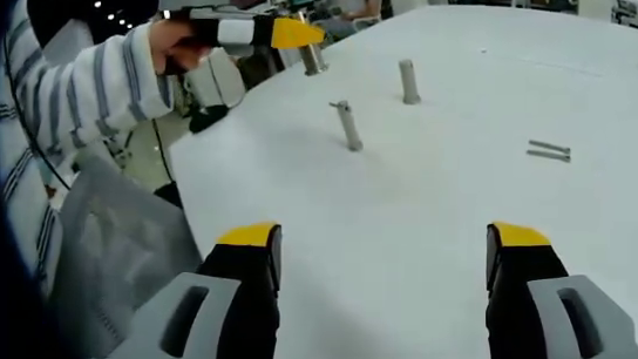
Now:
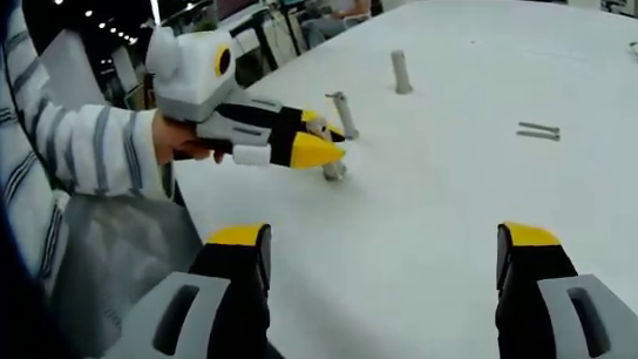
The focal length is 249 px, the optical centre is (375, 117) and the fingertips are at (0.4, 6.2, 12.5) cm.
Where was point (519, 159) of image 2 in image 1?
[525, 178]
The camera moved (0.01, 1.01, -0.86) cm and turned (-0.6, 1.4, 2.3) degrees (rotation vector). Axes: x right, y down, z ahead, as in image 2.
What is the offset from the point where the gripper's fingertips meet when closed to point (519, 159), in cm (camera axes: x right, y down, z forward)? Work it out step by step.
Match in image 1: (525, 178)
Lens distortion: too large to triangulate
Estimated depth: about 21.9 cm
Right of the camera: about 14.5 cm
Down from the camera: about 4.3 cm
Offset = (right, down, depth) - fingertips = (14.5, 4.3, 21.9) - (0.4, 6.2, 12.5) = (14.1, -1.9, 9.4) cm
Would closing now pinch that exact spot? no
